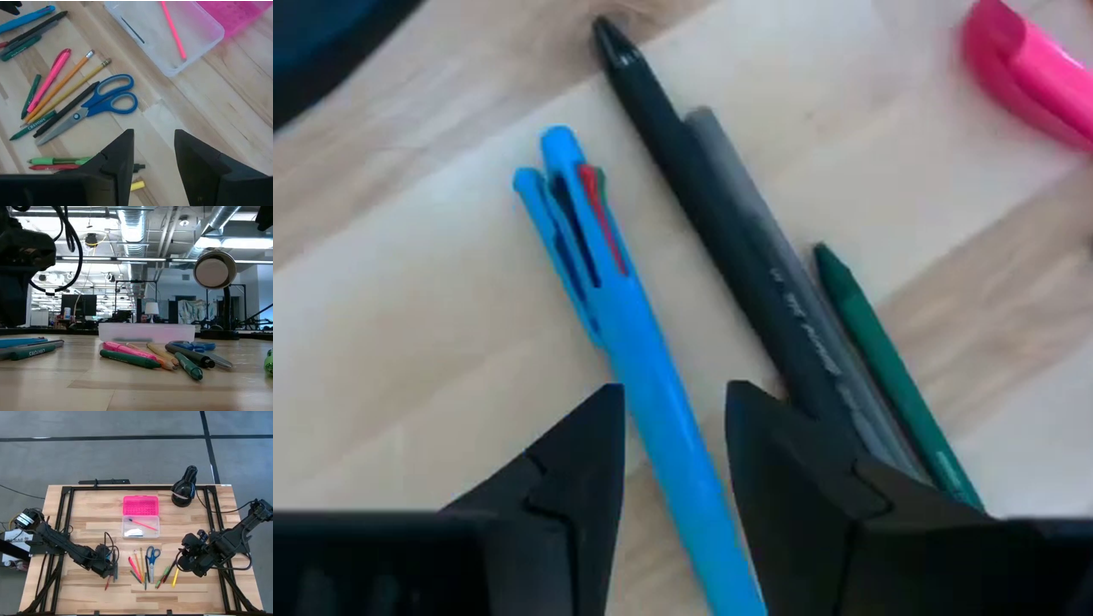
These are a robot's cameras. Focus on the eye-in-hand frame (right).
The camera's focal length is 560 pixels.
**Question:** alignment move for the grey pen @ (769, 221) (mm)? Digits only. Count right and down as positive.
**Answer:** (25, -30)

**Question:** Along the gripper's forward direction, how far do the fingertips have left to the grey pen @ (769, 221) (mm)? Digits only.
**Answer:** 42

